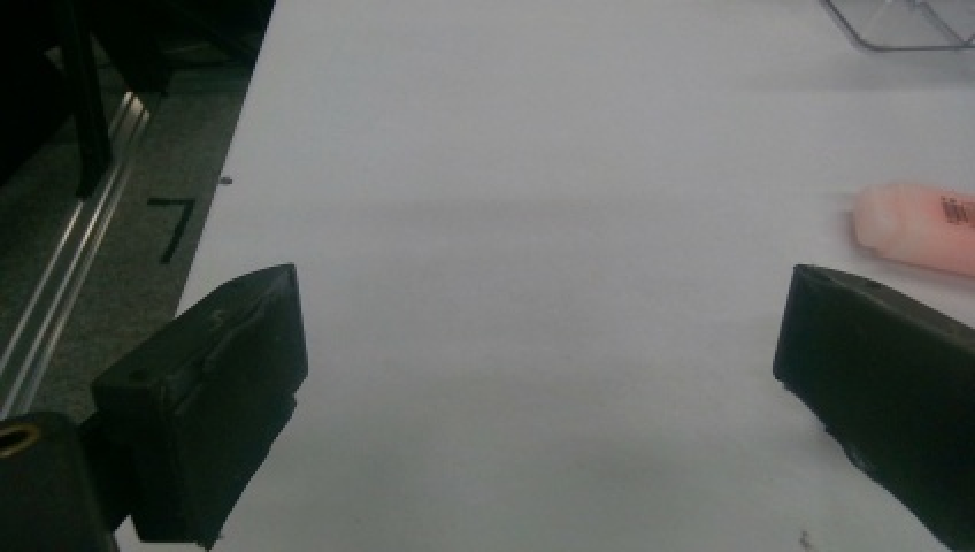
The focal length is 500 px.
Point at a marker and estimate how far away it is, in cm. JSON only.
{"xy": [918, 226], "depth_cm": 14.1}
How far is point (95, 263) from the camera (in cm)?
100.3
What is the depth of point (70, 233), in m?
1.041
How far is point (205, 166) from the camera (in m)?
1.146
